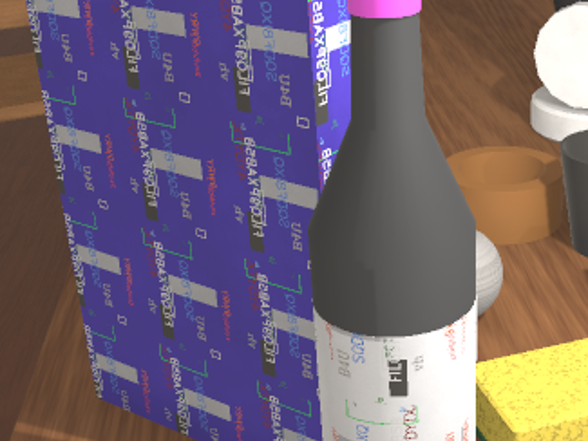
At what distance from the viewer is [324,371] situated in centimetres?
48.3

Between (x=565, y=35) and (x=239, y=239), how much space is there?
0.58 m

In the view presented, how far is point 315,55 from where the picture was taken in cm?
47.9

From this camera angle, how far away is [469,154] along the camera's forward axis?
917mm

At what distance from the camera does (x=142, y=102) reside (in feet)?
1.85

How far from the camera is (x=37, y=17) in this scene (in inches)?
23.32

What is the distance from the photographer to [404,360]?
45.5cm

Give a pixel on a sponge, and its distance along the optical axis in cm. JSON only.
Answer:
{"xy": [576, 407], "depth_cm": 57.5}

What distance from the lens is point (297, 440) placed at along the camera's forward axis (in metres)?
0.59

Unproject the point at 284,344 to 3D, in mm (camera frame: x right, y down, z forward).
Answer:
(-4, 66, 563)

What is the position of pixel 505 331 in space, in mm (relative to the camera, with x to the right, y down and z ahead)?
(150, 79, 732)

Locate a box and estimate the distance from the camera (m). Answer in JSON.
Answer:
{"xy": [196, 158], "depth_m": 0.552}

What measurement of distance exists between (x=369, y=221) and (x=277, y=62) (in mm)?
100

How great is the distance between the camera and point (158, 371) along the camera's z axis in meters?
0.65
